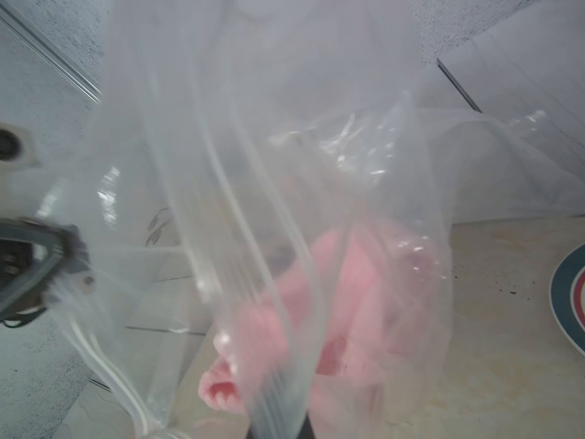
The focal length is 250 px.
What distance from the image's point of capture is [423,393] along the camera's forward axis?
31.3 centimetres

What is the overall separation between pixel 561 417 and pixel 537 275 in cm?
14.4

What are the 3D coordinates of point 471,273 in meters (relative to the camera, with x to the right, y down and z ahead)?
(0.259, 0.074, 0.367)

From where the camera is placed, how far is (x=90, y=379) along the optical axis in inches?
23.11

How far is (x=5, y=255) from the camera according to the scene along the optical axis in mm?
153

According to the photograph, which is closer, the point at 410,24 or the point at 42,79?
the point at 410,24

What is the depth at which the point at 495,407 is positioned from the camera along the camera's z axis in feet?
0.891

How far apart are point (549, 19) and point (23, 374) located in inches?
40.54

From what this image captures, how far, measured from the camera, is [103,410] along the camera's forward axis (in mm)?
557

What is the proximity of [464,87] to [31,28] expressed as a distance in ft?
2.895

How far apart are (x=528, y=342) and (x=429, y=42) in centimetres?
35.1

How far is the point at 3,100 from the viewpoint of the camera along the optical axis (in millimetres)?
521

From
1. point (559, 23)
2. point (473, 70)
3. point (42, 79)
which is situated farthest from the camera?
point (42, 79)

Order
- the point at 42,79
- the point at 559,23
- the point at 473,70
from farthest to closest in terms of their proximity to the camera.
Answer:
the point at 42,79 > the point at 473,70 > the point at 559,23

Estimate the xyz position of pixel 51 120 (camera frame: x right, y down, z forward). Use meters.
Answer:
(-0.584, -0.223, 0.575)

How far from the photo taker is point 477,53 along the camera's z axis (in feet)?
0.996

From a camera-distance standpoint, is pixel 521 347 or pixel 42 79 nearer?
pixel 521 347

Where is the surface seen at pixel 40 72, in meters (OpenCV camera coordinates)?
(-0.596, -0.322, 0.562)

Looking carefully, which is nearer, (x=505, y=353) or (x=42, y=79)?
(x=505, y=353)

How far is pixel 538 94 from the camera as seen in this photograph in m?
0.299

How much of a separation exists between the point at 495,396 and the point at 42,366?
2.817 ft

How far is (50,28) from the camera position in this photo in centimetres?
53.9

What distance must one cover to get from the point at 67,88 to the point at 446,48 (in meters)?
0.807
